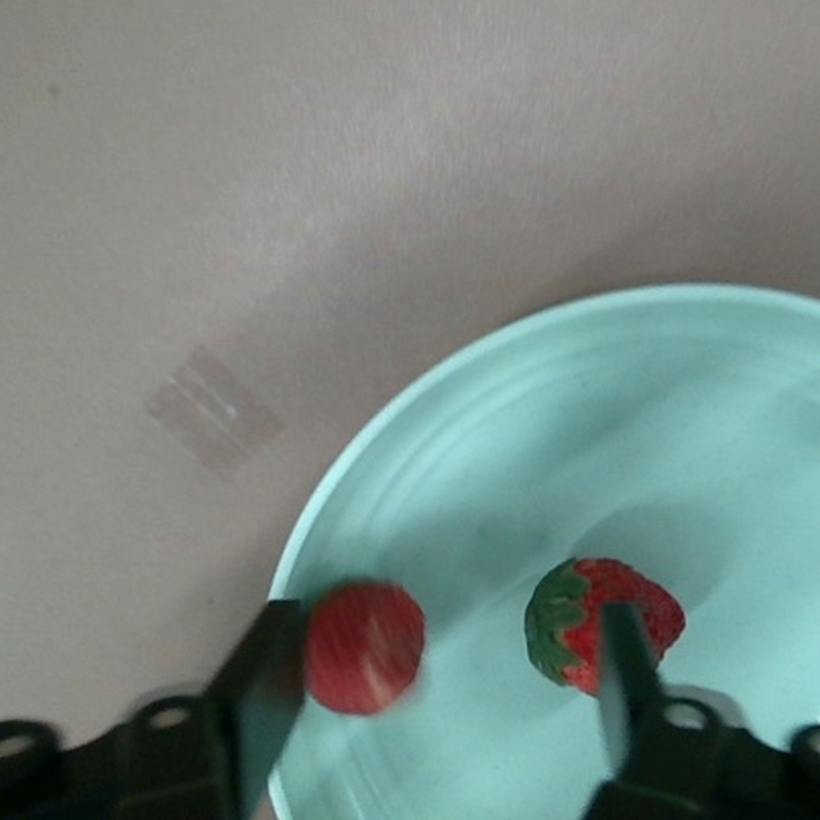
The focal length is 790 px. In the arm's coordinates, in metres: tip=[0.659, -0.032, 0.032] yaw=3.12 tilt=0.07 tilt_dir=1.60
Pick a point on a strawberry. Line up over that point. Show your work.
Strawberry: pixel (363, 648)
Spot straight below the gripper: (456, 570)
Gap right in the picture ≈ -0.018 m
Gap up in the picture ≈ -0.003 m
Picture right, in the arm's axes = (cos(yaw), sin(yaw)) = (cos(3.12), sin(3.12)) = (-1.000, 0.022)
Picture up, in the arm's axes = (-sin(yaw), cos(yaw)) = (-0.022, -1.000)
Move = gap right × picture right + gap up × picture up = -0.018 × (-1.000, 0.022) + (-0.003) × (-0.022, -1.000) = (0.018, 0.003) m
New position = tip + move = (0.659, -0.032) + (0.018, 0.003) = (0.677, -0.029) m
Length of the move = √(0.018² + 0.003²) = 0.018 m
Lined up already (within 0.02 m)? 0.018 < 0.02, so yes
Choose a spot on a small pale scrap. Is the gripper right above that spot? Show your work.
Small pale scrap: pixel (214, 414)
Spot straight below the gripper: (456, 570)
Gap right in the picture ≈ -0.060 m
Gap up in the picture ≈ 0.039 m
Picture right, in the arm's axes = (cos(yaw), sin(yaw)) = (cos(3.12), sin(3.12)) = (-1.000, 0.022)
Picture up, in the arm's axes = (-sin(yaw), cos(yaw)) = (-0.022, -1.000)
Move = gap right × picture right + gap up × picture up = -0.060 × (-1.000, 0.022) + 0.039 × (-0.022, -1.000) = (0.059, -0.040) m
New position = tip + move = (0.659, -0.032) + (0.059, -0.040) = (0.718, -0.072) m
Length of the move = √(0.059² + (-0.040)²) = 0.071 m
Lined up (within 0.02 m)? 0.071 ≥ 0.02, so no
